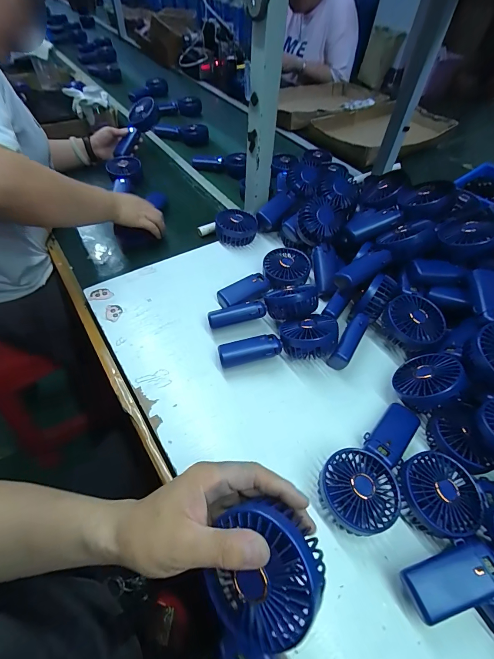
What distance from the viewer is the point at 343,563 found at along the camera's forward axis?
0.35 meters

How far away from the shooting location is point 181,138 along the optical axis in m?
1.13

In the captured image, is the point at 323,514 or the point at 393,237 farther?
the point at 393,237

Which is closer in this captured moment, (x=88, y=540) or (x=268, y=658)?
(x=268, y=658)

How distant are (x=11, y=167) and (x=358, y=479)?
0.59 m

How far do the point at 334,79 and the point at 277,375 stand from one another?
177.2 cm

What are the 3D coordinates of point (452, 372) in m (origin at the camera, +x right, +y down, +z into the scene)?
(0.266, 0.056, 0.415)

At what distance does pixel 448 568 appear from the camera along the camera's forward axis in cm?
31.7

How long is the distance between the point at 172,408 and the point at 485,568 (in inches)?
14.94

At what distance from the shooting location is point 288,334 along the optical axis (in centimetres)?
47.7

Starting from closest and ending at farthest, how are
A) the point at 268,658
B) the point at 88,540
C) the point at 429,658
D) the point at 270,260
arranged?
1. the point at 268,658
2. the point at 88,540
3. the point at 429,658
4. the point at 270,260

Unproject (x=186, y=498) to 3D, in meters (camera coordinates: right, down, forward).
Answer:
(-0.044, 0.124, 0.237)

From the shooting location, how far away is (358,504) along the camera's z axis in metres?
0.36

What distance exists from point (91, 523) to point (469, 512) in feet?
1.28

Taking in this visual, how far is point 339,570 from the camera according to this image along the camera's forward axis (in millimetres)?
343

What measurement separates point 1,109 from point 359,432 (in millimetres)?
672

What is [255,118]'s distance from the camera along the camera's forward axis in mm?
599

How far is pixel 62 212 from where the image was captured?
1.674 feet

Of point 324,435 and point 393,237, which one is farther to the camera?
point 393,237

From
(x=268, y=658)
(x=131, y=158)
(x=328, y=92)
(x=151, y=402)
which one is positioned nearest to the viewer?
(x=268, y=658)

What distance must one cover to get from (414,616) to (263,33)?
781mm

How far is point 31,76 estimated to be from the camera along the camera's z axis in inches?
51.25

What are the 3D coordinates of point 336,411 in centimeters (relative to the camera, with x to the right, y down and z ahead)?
(12.6, 11.6, 45.4)
